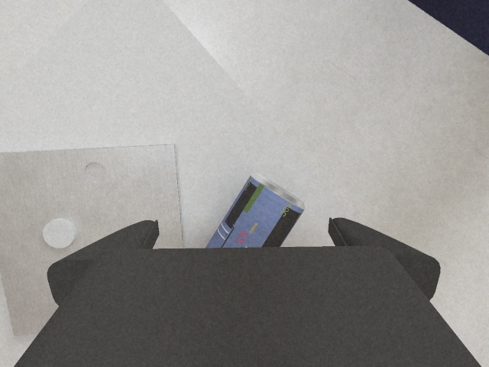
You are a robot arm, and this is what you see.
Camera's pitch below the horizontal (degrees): 77°
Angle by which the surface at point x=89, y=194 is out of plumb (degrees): 90°
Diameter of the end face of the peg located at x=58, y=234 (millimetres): 30 mm
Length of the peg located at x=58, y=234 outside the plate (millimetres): 6 mm
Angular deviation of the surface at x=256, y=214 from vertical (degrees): 63°
